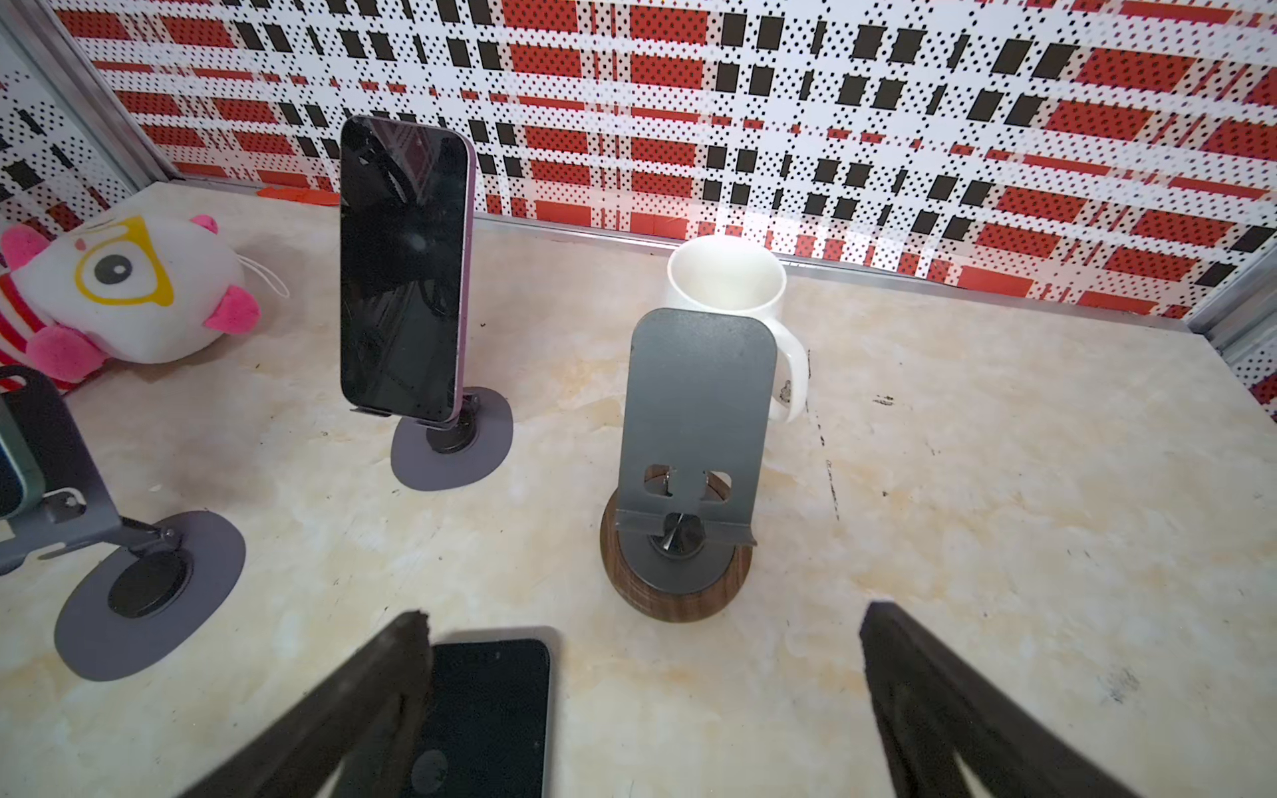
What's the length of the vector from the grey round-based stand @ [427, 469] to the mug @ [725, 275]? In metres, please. 0.248
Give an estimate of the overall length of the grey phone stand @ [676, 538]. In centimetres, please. 16.0
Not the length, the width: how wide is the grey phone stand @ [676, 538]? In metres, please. 0.067
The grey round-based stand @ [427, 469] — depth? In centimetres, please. 30.3
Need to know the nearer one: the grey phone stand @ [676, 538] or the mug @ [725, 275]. grey phone stand
